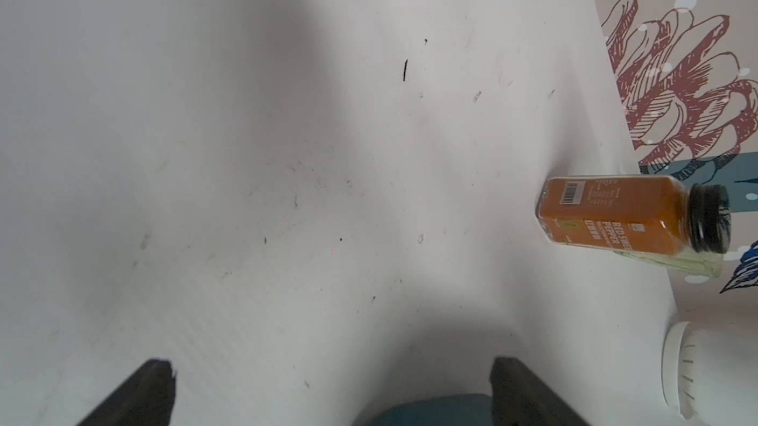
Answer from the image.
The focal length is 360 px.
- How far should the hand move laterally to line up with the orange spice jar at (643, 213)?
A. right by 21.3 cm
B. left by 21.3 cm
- A
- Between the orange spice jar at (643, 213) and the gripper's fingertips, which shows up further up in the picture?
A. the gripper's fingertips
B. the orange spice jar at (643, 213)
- B
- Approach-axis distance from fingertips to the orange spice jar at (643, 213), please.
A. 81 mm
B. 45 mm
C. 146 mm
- C
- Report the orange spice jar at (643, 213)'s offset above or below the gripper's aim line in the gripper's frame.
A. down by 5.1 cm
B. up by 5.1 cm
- A
